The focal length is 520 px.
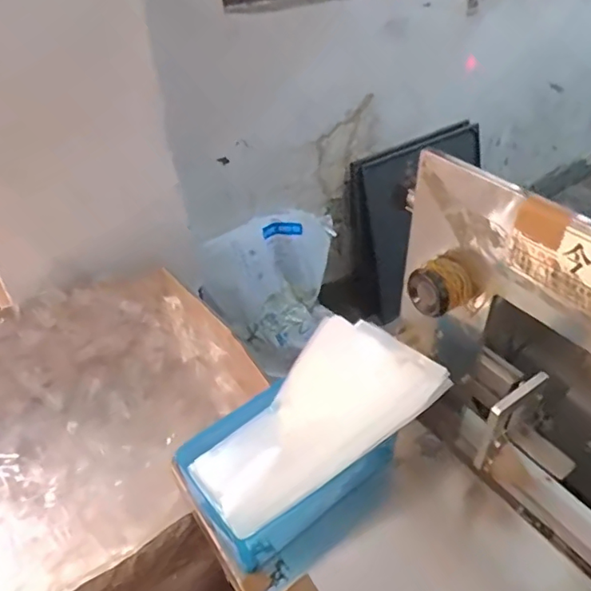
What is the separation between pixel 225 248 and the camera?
1.267 meters

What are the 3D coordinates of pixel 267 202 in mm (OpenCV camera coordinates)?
(-80, -270, 1522)

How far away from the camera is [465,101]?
1660 millimetres

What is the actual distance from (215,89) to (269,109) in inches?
6.57

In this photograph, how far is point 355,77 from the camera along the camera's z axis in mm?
1359

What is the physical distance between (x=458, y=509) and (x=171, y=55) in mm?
939

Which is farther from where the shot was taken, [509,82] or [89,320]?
[509,82]

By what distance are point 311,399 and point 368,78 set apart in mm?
1100

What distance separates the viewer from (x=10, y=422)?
87.4 cm

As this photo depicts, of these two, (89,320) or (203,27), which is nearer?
(89,320)

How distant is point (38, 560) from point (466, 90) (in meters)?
1.625

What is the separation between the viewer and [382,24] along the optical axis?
1.313 meters

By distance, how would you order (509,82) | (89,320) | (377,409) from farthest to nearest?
(509,82) → (89,320) → (377,409)

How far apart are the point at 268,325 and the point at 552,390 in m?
0.828

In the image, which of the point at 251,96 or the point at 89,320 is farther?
the point at 251,96

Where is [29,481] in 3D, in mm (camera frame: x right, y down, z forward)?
(-393, 276, 775)

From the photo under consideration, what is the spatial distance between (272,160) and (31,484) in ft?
3.153

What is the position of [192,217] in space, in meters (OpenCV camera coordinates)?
(-0.295, -0.224, 1.507)

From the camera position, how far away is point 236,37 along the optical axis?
43.78 inches

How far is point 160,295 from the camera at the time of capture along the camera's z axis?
0.885 meters

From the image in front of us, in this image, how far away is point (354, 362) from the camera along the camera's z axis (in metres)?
0.529

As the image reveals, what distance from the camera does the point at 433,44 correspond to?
1456 mm

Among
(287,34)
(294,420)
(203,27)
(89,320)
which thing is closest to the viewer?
(294,420)
